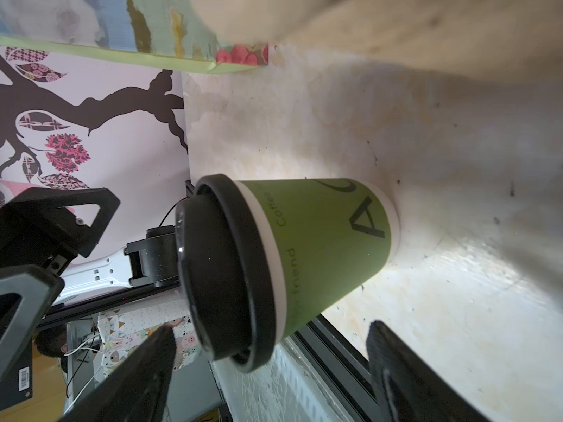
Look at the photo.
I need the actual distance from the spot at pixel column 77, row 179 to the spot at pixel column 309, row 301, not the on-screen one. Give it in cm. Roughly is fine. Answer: 69
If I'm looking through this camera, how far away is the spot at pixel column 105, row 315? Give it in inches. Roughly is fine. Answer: 25
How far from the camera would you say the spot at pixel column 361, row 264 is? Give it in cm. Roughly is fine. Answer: 13
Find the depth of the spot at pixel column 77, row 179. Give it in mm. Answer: 554
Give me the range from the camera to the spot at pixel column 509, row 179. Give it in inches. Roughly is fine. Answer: 4
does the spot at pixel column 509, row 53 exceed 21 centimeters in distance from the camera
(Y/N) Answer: N.
